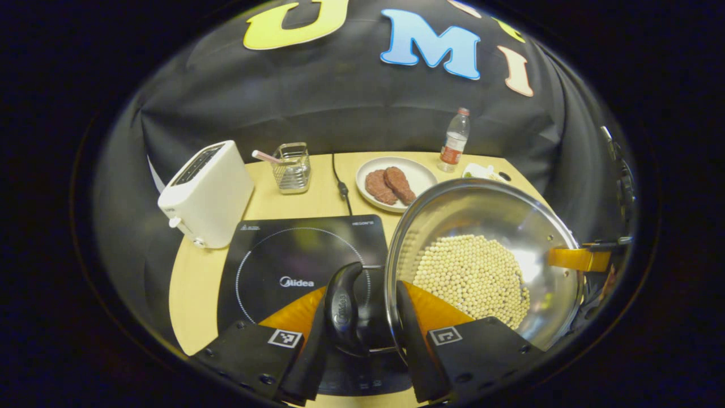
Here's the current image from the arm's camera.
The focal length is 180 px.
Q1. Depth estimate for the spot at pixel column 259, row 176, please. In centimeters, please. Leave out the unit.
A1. 50.4

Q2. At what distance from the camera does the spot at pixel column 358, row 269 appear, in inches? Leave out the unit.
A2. 5.6

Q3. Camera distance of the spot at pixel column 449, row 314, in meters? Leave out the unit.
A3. 0.082

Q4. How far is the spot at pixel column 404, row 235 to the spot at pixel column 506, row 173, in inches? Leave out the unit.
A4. 27.1

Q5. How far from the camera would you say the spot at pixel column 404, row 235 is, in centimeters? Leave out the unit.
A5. 15.2

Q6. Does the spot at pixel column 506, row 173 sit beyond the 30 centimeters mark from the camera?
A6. yes

